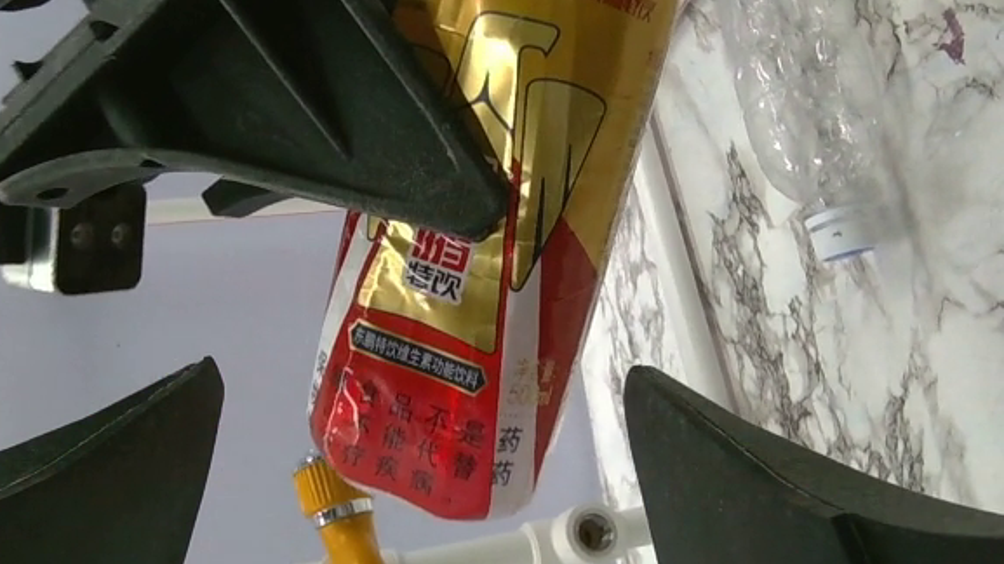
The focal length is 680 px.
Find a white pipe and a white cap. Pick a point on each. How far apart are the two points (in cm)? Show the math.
White pipe: at (542, 549), depth ≈ 42.5 cm
White cap: at (839, 232), depth ≈ 34.5 cm
Offset in the image plane ≈ 23.7 cm
Depth offset = 42.5 − 34.5 = 8.0 cm
Distance = √(offset in the image plane² + depth offset²) = √(23.7² + 8.0²) = 25.0 cm
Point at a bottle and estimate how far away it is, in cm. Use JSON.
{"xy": [797, 49], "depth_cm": 41.5}
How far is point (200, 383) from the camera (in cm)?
14.1
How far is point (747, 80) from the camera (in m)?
0.464
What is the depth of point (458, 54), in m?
0.144
